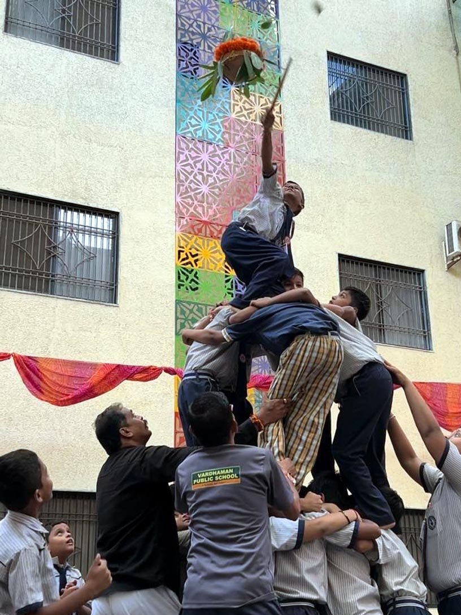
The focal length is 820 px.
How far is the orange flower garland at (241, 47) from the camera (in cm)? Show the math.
Edge pixels: (214, 51), (261, 47)
Actual span ≈ 30.9 cm
Span in the image = √((261 − 214)² + (51 − 47)²) = 47 px
Distance from the camera = focal length × actual span ÷ span in the image = 820 × 30.9 ÷ 47 = 539.1 cm
